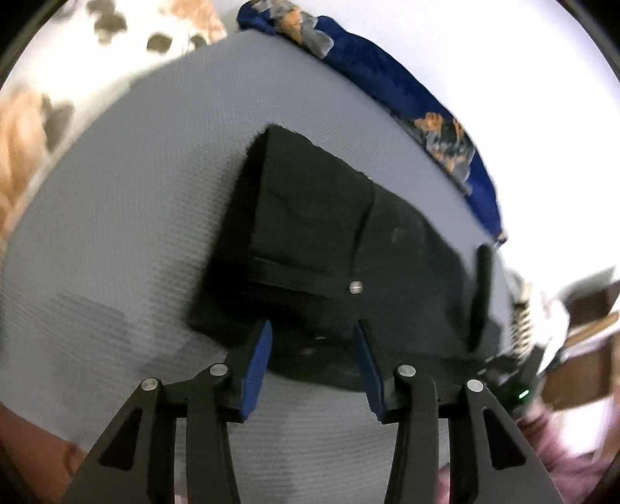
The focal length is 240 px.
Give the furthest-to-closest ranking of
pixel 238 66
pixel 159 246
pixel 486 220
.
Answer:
pixel 486 220 → pixel 238 66 → pixel 159 246

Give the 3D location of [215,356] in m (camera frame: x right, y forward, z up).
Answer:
(-0.068, 0.152, -0.068)

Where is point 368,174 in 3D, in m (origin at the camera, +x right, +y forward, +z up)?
(0.083, 0.324, 0.126)

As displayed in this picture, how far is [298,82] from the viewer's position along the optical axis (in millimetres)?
299

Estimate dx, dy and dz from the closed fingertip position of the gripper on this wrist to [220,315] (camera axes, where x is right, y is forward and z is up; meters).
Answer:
(-0.065, 0.030, -0.004)

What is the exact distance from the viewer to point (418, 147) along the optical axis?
1.579 feet

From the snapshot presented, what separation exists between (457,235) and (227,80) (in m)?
0.535

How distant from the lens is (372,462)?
0.634ft

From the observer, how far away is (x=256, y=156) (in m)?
0.219

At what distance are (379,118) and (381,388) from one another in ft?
1.598

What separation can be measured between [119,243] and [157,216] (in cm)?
3.7

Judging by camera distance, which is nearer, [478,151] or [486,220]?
[478,151]

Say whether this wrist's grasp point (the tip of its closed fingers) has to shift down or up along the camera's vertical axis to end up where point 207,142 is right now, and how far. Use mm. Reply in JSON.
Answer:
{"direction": "up", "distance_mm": 150}

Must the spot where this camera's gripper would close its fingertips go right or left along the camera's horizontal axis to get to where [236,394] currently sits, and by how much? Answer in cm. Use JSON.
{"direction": "left", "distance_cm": 2.5}

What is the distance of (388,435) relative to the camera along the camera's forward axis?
21.4 centimetres

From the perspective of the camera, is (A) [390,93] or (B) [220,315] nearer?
(B) [220,315]

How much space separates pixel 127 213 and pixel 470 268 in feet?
2.085

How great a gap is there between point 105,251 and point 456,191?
28.55 inches

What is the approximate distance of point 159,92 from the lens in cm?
16.9

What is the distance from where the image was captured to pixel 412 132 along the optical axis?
18.42 inches

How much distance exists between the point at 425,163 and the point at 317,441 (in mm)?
562

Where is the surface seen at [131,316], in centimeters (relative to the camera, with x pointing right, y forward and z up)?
(-12.1, 12.5, -3.6)

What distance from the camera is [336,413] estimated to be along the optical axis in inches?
7.39

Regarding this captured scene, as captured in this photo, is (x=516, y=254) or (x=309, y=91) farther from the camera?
(x=516, y=254)

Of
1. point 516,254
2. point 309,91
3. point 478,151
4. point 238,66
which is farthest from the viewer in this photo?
point 516,254

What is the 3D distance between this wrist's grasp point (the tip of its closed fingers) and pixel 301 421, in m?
0.105

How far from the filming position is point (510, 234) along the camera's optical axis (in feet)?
2.445
